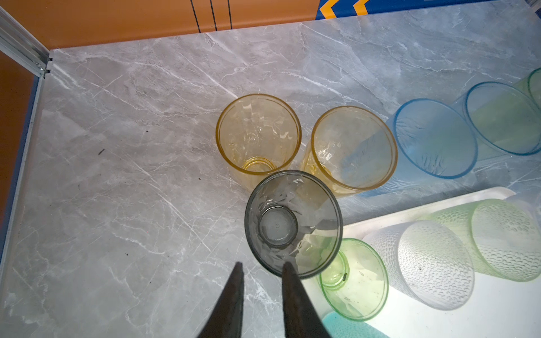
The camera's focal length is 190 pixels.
For the surface at (247, 44) versus the smoky grey tumbler at (292, 222), closer to the camera is the smoky grey tumbler at (292, 222).
In this photo, of the surface at (55, 178) and the surface at (353, 49), the more distant one is the surface at (353, 49).
Measured from the camera, the surface at (361, 105) is 365 millimeters away.
